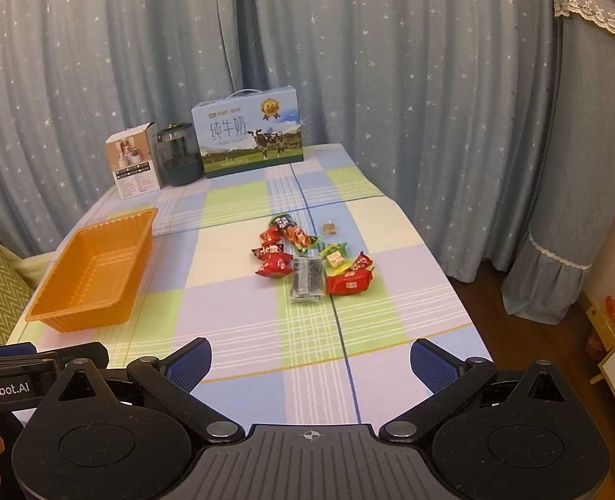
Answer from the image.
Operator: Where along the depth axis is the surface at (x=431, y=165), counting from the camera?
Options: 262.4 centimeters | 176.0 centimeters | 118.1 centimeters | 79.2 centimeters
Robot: 118.1 centimeters
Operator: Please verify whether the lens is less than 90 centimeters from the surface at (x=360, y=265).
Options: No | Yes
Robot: Yes
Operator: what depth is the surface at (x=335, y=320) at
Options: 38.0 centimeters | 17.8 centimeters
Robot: 38.0 centimeters
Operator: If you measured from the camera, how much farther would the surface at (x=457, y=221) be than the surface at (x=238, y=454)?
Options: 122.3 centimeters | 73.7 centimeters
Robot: 122.3 centimeters
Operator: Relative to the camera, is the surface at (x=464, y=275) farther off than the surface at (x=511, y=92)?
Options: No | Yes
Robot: Yes
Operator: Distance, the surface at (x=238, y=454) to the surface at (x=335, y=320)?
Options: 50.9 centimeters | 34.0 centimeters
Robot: 34.0 centimeters
